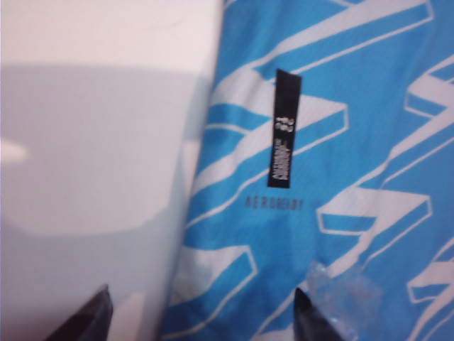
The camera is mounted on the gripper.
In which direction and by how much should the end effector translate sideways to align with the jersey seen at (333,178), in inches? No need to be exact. right 2
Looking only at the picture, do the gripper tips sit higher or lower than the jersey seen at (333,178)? lower
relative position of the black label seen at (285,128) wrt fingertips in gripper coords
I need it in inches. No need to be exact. right 1, then up 1, then forward 3
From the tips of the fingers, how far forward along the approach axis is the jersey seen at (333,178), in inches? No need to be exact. 3
